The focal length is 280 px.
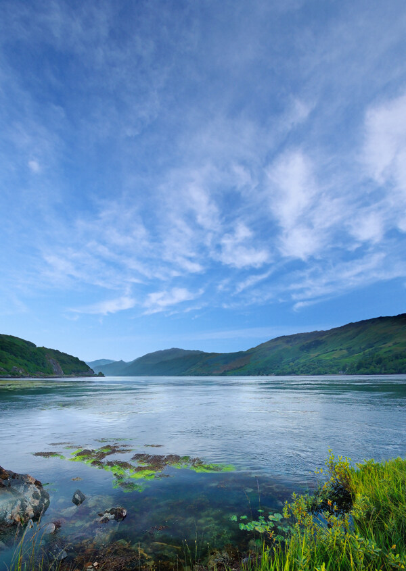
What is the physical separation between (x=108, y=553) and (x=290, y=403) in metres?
46.6

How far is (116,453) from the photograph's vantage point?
19.3 meters

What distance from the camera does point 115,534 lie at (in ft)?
30.3

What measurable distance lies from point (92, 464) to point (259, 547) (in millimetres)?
12097

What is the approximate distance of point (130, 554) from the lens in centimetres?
814

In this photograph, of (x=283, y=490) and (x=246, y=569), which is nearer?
(x=246, y=569)

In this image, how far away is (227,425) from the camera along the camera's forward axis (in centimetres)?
3009

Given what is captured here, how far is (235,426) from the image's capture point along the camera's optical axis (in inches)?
1152

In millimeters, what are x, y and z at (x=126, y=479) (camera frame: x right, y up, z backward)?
(-3944, -10061, -14555)

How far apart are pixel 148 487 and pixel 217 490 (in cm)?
334

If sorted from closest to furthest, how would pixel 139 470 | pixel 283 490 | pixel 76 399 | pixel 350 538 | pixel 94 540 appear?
pixel 350 538, pixel 94 540, pixel 283 490, pixel 139 470, pixel 76 399

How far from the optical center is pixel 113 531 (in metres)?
9.43

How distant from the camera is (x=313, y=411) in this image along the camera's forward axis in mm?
38375

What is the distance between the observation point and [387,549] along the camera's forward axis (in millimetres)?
6402

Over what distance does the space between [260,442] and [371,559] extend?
58.5 ft

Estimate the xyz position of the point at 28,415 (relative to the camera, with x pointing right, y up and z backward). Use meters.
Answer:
(-22.08, -16.40, -35.47)

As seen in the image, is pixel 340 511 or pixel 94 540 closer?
pixel 94 540

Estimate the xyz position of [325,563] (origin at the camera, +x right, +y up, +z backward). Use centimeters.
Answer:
(271, -616, -620)

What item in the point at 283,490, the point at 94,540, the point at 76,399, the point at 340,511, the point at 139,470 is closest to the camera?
the point at 94,540

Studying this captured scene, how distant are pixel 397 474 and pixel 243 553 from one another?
678 centimetres

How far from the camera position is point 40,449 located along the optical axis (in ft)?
67.4

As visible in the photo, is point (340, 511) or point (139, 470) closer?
point (340, 511)

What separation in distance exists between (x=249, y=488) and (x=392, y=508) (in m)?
6.91
